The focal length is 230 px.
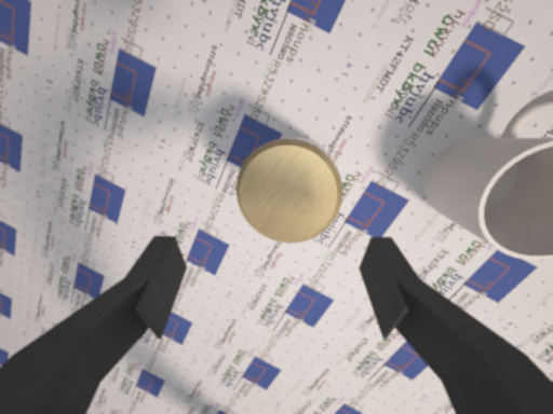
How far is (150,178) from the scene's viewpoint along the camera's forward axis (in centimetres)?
28.9

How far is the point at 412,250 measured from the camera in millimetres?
262

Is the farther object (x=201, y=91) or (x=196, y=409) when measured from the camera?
(x=196, y=409)

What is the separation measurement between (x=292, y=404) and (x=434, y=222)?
0.360 m

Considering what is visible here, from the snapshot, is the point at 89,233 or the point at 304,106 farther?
the point at 89,233

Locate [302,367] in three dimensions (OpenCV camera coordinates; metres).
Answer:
(0.040, 0.242, 0.342)

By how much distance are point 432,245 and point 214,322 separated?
314 millimetres

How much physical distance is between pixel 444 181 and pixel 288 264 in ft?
0.620

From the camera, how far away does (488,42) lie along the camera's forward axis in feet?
0.645

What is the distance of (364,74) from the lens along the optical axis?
8.60 inches

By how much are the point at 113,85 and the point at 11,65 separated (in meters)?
0.138

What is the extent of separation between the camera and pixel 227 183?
0.900ft

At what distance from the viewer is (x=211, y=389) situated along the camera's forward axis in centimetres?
39.1

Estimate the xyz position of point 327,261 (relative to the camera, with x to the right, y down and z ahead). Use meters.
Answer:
(0.064, 0.068, 0.283)

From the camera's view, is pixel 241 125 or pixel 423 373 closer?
pixel 241 125

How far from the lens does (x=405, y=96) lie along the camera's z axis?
0.716 feet

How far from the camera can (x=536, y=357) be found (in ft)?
0.905
